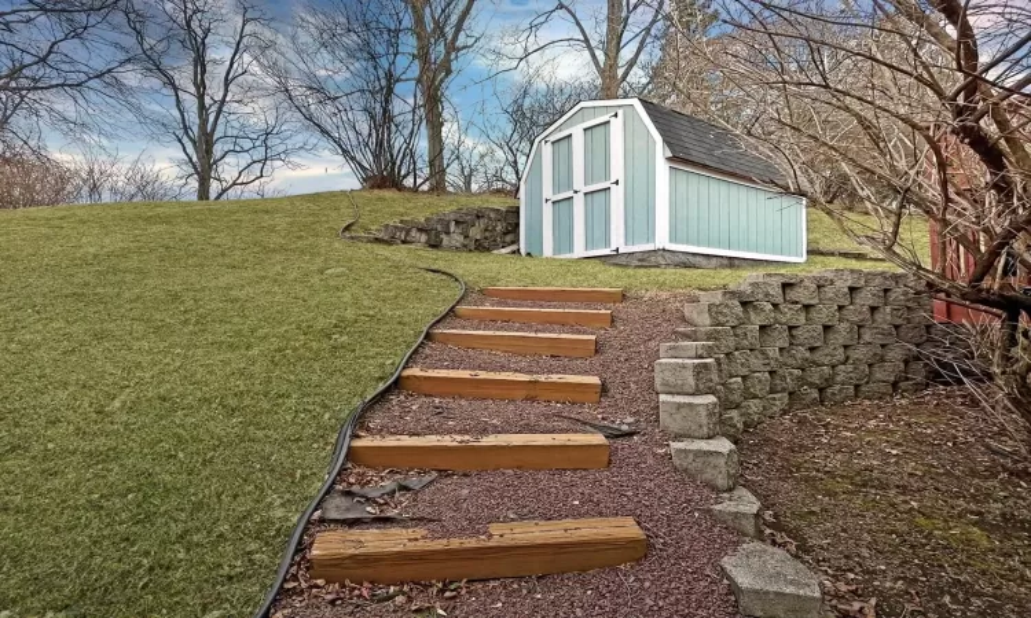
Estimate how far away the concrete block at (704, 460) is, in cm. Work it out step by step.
Opposite edges: (672, 463), (739, 463)
True span ≈ 27.2 cm
Span in the image = 739 - 672 = 67 px
Focal length ≈ 570 px
Distance = focal length * true span / span in the image = 570 * 27.2 / 67 = 231.4 cm
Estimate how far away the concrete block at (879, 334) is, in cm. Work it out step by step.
Opposite edges: (858, 335), (896, 334)
True span ≈ 29.5 cm
Span in the image = sqrt((896 - 858)^2 + (335 - 334)^2) = 38 px
Distance = focal length * true span / span in the image = 570 * 29.5 / 38 = 442.5 cm
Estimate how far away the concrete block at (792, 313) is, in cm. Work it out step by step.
Opposite edges: (775, 314), (805, 314)
True span ≈ 21.7 cm
Span in the image = 805 - 775 = 30 px
Distance = focal length * true span / span in the image = 570 * 21.7 / 30 = 412.3 cm
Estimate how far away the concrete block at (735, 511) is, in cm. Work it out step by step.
Opposite edges: (711, 504), (760, 535)
True span ≈ 21.1 cm
Span in the image = sqrt((760 - 711)^2 + (535 - 504)^2) = 58 px
Distance = focal length * true span / span in the image = 570 * 21.1 / 58 = 207.4 cm
